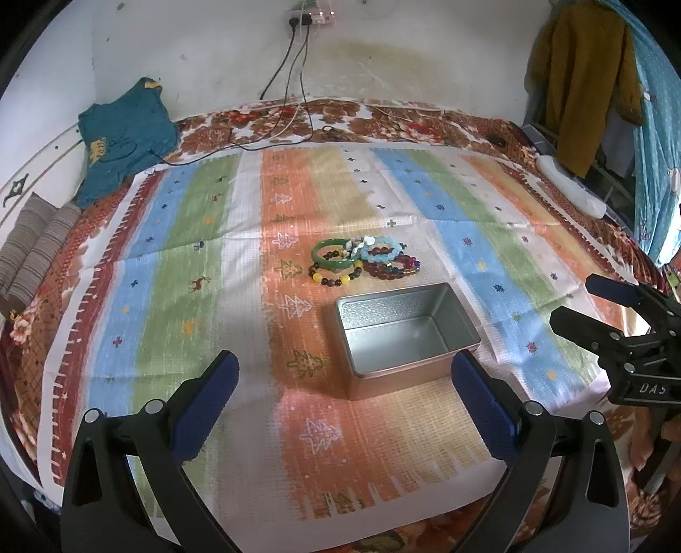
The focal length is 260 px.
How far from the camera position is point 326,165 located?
0.604 metres

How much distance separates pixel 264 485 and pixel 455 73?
141.6 centimetres

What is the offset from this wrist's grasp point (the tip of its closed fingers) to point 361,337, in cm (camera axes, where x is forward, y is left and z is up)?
(18.0, -2.0, -3.4)

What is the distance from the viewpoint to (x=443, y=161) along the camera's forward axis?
72.3 cm

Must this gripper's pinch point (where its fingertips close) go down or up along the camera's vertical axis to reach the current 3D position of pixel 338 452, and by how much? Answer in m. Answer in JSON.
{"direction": "down", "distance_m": 0.132}

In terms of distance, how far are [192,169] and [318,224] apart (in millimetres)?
446

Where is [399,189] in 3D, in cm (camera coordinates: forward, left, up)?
(55.8, -12.1, 20.6)

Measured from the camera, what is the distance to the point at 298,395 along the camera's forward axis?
25.1 cm

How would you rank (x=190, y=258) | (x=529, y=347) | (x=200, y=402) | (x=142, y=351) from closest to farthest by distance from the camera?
(x=200, y=402) < (x=142, y=351) < (x=529, y=347) < (x=190, y=258)

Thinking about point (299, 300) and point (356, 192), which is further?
point (356, 192)

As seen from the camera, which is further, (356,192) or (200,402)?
(356,192)

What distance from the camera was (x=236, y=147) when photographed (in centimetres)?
66.3

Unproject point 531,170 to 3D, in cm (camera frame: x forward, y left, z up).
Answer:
(84.4, -80.2, 47.4)

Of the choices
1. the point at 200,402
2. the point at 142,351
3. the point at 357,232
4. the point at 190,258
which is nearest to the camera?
the point at 200,402

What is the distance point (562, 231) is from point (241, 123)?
1109 mm

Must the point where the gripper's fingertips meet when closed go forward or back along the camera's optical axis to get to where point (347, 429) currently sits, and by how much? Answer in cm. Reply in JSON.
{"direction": "forward", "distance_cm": 10.4}

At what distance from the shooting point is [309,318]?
32.5cm

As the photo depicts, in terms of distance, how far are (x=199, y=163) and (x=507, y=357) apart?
32.37 inches

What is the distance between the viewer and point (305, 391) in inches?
10.10

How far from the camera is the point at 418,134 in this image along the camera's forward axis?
0.840 m

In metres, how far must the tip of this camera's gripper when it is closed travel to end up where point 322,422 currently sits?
0.154

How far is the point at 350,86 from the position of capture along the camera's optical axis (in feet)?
2.802

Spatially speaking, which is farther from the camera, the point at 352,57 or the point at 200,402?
the point at 352,57

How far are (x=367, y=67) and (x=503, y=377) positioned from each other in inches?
44.08

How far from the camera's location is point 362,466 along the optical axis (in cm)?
20.3

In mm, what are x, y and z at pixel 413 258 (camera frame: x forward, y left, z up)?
(394, -106, 34)

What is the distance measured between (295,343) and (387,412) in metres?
0.131
